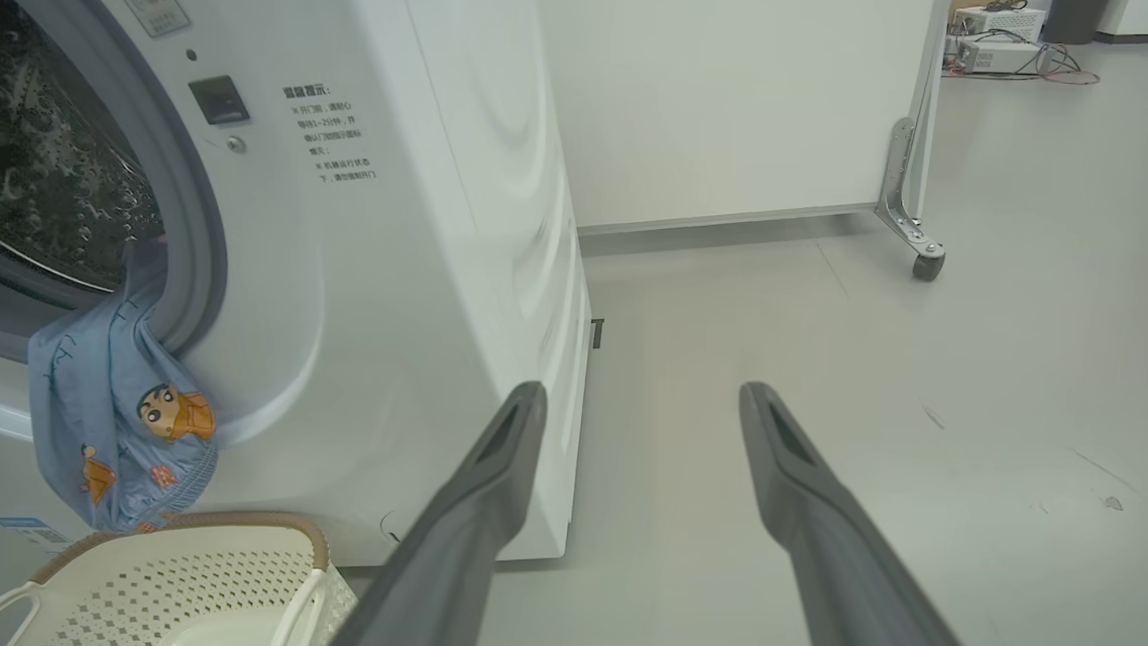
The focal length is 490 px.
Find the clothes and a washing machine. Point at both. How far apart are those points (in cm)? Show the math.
Clothes: at (119, 433), depth: about 35.0 cm
Washing machine: at (431, 242), depth: about 28.2 cm
Difference across the image: about 28.5 cm
Depth difference = 35.0 - 28.2 = 6.8 cm
Distance = sqrt(difference across the image^2 + depth difference^2) = sqrt(28.5^2 + 6.8^2) = 29.3 cm
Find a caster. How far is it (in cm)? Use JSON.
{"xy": [925, 262], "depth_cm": 88.4}
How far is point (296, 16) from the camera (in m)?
0.212
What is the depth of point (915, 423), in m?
0.652
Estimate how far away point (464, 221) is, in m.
0.315
